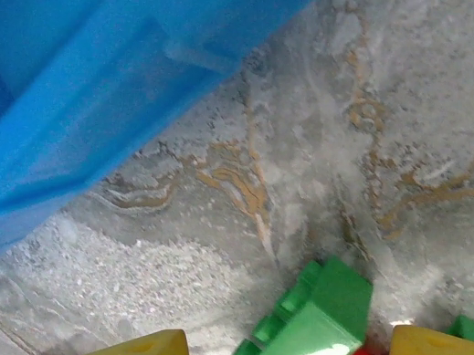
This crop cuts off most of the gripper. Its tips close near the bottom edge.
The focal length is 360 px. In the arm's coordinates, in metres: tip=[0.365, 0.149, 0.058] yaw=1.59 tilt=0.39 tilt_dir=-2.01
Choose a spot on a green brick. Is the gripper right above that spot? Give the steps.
Green brick: at (314, 328)
Going straight down, the gripper lands at: (301, 325)
Gap right in the image ≈ 0.004 m
Gap up in the image ≈ -0.001 m
Image right, in the arm's axes = (cos(yaw), sin(yaw)) = (cos(1.59), sin(1.59)) = (-0.019, 1.000)
Image up, in the arm's axes = (-sin(yaw), cos(yaw)) = (-1.000, -0.019)
Move = gap right × image right + gap up × image up = 0.004 × (-0.019, 1.000) + (-0.001) × (-1.000, -0.019) = (0.001, 0.004) m
Goal = tip + move = (0.365, 0.149) + (0.001, 0.004) = (0.366, 0.153) m
Length of the move = √(0.001² + 0.004²) = 0.004 m
Lined up (within 0.02 m)? 0.004 < 0.02, so yes
